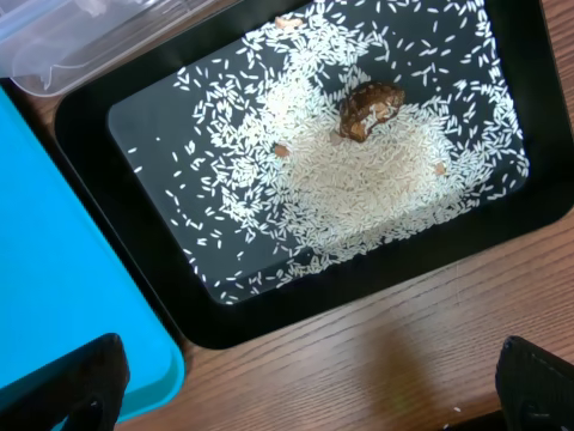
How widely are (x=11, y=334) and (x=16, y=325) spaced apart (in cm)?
1.1

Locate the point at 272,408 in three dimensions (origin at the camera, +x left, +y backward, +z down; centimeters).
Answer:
(1.3, -34.0, 16.9)

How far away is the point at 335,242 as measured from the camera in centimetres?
28.1

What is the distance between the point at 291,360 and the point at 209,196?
0.498 ft

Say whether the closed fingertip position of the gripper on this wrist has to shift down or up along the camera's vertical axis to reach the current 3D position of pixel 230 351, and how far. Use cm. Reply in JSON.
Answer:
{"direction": "down", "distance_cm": 7.7}

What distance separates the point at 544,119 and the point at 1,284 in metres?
0.404

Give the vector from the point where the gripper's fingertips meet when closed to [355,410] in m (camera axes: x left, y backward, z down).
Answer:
(-0.055, -0.240, 0.135)

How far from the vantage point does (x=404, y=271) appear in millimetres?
260

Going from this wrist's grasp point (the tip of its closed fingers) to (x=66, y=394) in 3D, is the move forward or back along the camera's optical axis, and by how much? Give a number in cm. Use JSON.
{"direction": "back", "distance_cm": 1.9}

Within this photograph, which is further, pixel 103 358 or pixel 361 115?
pixel 361 115

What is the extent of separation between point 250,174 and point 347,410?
22.3cm

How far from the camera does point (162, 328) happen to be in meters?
0.301

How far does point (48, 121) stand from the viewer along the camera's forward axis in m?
0.268

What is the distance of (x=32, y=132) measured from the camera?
260 millimetres

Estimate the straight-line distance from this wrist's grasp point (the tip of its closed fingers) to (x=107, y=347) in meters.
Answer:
0.047

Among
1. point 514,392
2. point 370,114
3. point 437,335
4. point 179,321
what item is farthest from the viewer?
point 437,335

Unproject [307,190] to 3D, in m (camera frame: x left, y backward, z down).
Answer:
(-0.015, -0.269, -0.017)

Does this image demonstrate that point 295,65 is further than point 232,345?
No

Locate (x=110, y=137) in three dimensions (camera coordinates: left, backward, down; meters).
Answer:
(0.117, -0.266, -0.052)

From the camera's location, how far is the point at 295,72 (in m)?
0.244

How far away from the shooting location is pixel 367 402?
1.086 feet

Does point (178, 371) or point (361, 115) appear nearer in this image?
point (361, 115)

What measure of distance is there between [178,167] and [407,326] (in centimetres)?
21.1

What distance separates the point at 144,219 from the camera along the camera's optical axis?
276 mm

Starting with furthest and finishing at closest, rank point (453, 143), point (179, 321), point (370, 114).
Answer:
point (179, 321), point (453, 143), point (370, 114)

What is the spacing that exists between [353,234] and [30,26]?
0.210 m

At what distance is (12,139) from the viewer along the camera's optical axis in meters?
0.273
